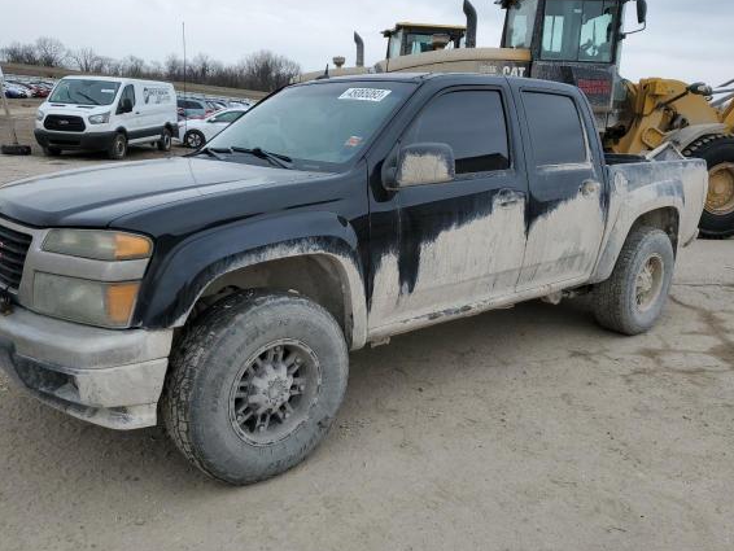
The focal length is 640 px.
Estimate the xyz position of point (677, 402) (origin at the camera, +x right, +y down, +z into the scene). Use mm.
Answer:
(1770, 725, 3716)

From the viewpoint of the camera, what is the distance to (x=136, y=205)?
2.52 metres

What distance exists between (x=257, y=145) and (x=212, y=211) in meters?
1.16

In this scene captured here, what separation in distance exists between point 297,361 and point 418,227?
896 mm

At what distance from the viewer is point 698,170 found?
519cm

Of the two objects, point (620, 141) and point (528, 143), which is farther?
point (620, 141)

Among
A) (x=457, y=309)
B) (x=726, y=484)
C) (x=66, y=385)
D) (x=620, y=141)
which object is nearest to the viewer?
(x=66, y=385)

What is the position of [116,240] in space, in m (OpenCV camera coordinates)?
(-0.93, -0.13, 2.36)

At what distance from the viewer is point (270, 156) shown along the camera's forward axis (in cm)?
342

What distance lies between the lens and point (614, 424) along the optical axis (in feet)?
11.3

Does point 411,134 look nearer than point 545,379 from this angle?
Yes

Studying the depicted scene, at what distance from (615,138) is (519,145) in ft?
23.1

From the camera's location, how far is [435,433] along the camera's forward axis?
328 centimetres

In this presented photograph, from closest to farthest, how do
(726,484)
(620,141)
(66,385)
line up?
(66,385), (726,484), (620,141)

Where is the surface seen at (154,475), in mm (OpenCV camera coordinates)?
(-949, 893, 2854)

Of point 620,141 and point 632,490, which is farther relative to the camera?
point 620,141

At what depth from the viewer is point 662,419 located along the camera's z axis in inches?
138

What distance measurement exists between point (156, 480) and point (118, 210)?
3.96 ft

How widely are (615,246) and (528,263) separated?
98 centimetres

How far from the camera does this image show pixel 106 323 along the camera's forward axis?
239cm

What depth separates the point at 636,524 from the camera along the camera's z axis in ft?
8.53

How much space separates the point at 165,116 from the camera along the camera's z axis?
59.8 ft

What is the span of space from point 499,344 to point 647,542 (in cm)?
217
